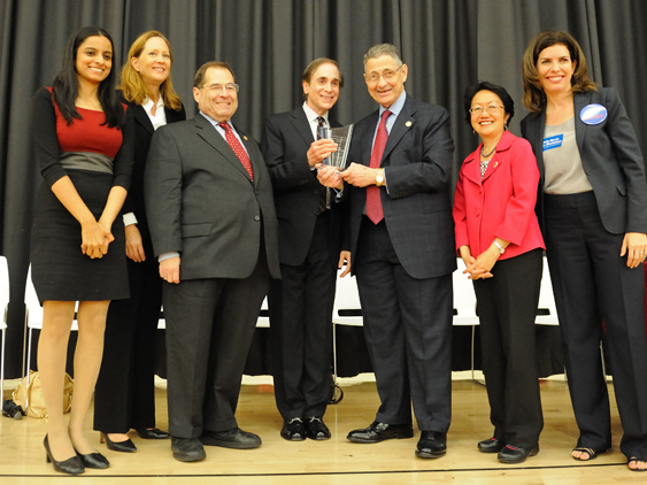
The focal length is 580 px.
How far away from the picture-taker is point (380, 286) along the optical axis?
8.73 ft

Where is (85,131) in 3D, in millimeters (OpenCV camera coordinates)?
(-902, -420, 2219)

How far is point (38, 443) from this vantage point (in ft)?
8.82

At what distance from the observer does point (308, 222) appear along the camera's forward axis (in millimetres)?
2717

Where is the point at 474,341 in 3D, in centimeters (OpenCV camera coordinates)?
(110, 72, 425)

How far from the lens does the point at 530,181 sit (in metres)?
2.33

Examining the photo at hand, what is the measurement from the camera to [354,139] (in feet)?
9.33

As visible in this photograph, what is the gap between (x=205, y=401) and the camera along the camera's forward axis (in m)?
2.59

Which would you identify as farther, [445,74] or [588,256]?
[445,74]

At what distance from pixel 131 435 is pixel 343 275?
1281 mm

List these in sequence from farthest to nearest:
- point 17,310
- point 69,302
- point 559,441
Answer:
point 17,310
point 559,441
point 69,302

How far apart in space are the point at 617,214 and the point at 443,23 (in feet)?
9.29

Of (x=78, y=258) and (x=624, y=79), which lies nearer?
(x=78, y=258)

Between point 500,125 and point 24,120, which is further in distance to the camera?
point 24,120

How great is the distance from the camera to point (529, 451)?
7.74 feet

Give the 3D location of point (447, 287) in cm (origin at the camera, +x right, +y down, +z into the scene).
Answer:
(55, 20, 257)

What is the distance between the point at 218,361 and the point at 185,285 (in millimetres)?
390

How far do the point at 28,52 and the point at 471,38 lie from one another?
331cm

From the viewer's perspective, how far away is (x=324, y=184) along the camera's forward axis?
99.7 inches

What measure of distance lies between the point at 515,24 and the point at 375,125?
2445 millimetres

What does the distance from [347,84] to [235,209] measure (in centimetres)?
226

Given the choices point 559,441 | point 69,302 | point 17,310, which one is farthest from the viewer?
point 17,310

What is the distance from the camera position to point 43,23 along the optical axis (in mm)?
4339
